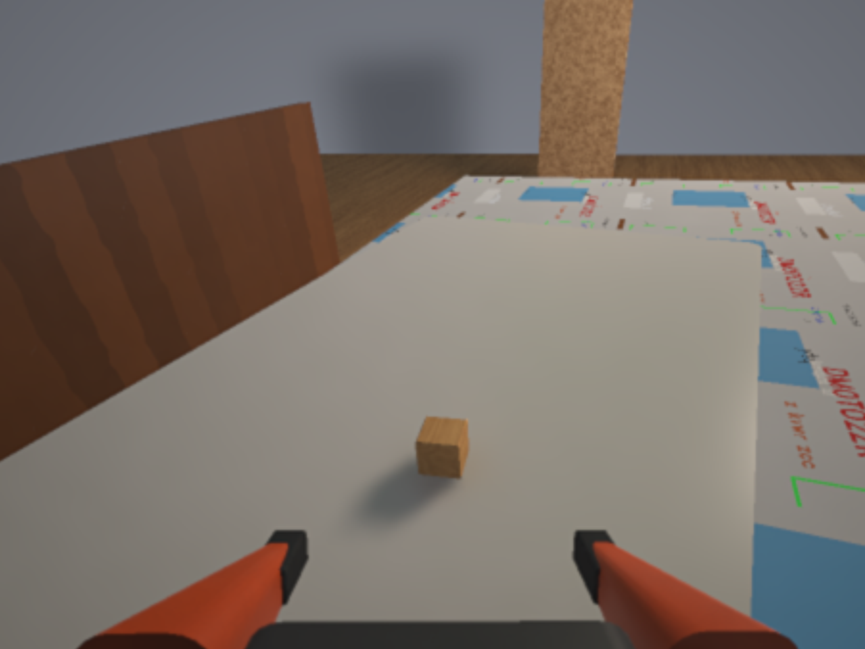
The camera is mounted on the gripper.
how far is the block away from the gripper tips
Estimated at 10.3 cm.
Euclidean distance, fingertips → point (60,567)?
That's about 19.7 cm.
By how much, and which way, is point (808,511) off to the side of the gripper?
17.2 cm to the right, roughly.
